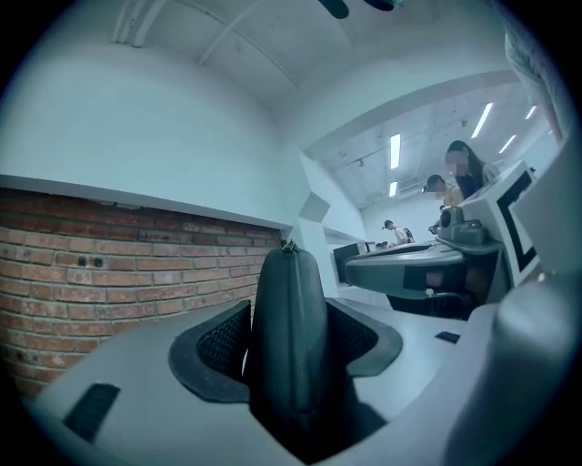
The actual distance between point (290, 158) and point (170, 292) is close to 125.9 centimeters.
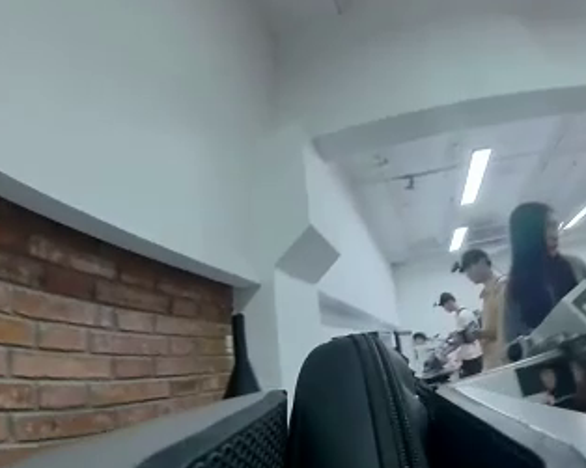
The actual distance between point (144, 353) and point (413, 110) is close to 140.4 centimeters.
